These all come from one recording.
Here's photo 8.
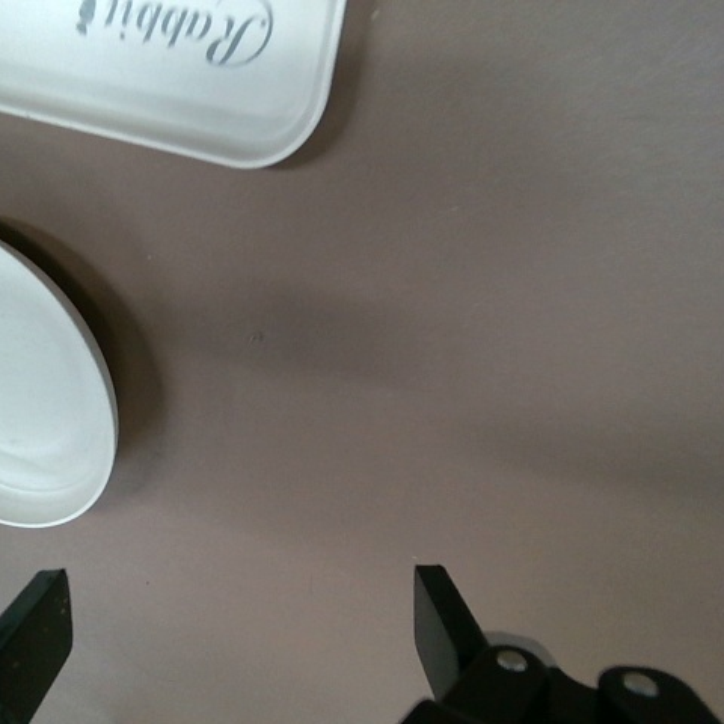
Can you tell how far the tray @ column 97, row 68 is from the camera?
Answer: 25.0 cm
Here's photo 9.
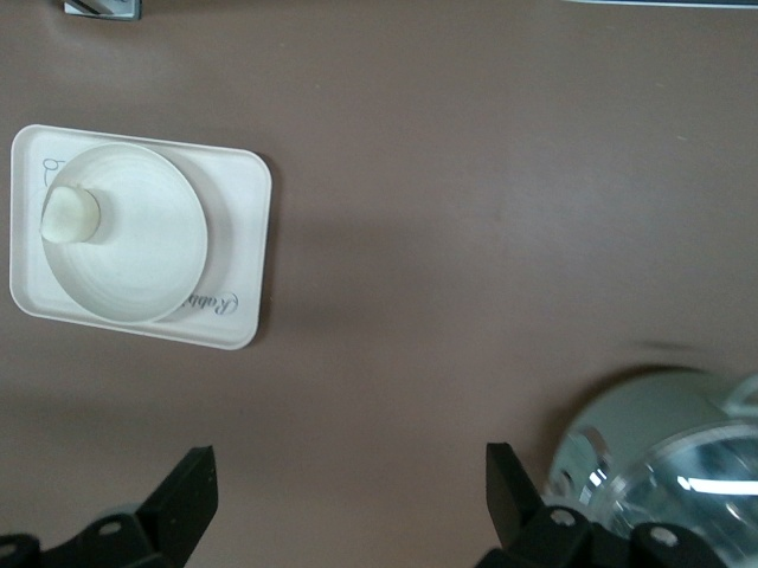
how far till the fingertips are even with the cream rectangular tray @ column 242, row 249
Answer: 35.3 cm
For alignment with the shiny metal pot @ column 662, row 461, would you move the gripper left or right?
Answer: right
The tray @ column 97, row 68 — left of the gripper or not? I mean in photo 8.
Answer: yes
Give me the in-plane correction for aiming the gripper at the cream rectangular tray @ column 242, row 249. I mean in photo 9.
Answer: left 14.0 cm / up 6.0 cm
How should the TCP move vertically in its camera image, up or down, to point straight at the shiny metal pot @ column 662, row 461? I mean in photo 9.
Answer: down
